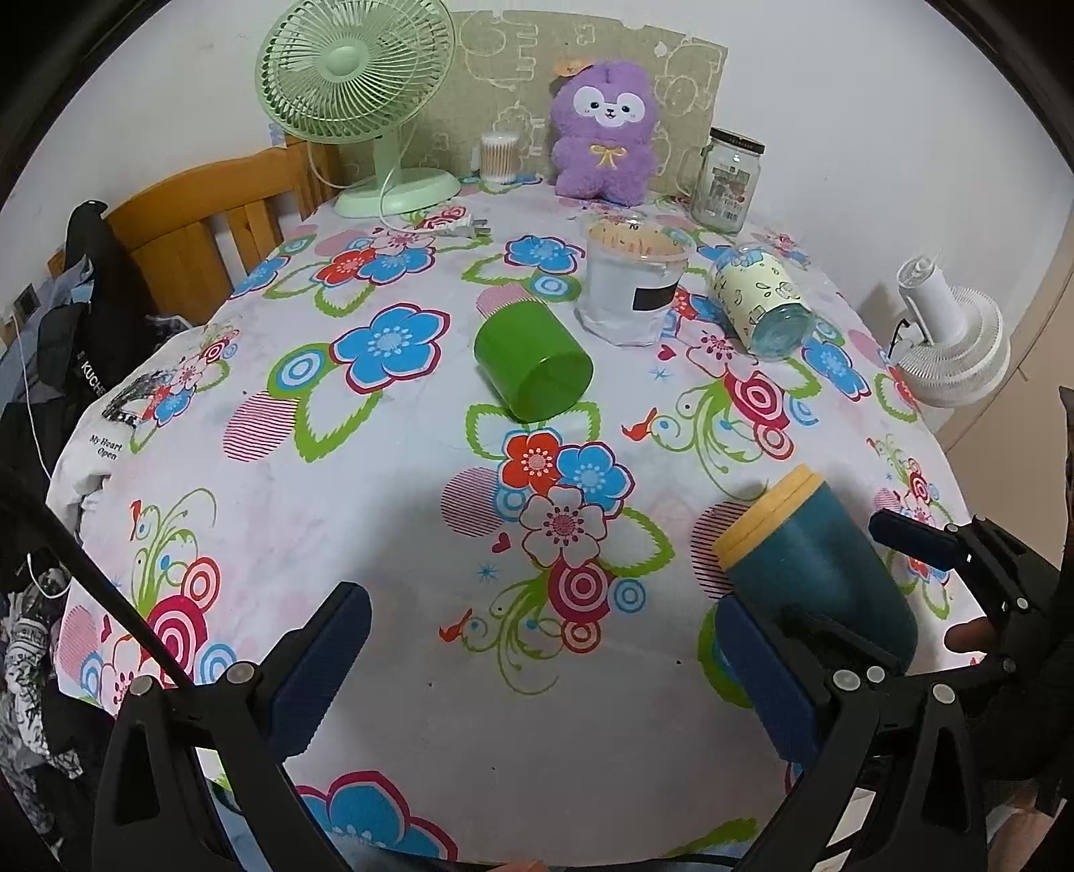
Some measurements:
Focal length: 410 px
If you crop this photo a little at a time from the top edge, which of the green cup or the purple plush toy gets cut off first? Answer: the purple plush toy
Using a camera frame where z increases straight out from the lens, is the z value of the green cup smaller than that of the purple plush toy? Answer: yes
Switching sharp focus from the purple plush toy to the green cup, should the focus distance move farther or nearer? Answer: nearer
